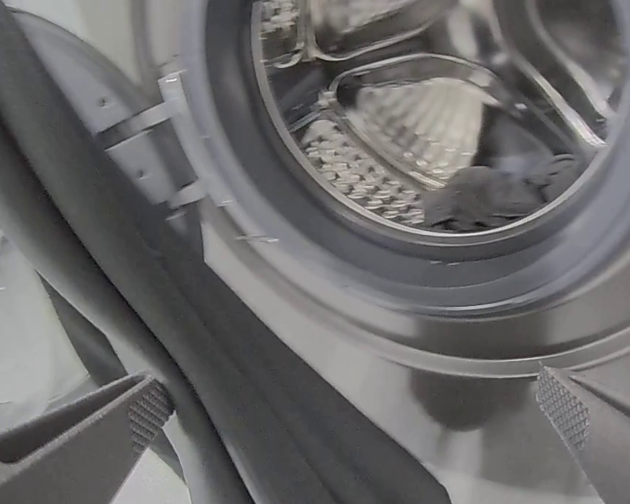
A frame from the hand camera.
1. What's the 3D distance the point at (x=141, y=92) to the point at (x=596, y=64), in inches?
18.8 in
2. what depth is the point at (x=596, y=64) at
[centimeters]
32.9 cm
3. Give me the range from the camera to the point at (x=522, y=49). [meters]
0.360 m
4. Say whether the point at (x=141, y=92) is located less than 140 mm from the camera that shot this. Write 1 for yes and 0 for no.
0
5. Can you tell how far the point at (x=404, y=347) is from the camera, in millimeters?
336 mm
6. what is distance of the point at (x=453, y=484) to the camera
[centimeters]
43.8 cm
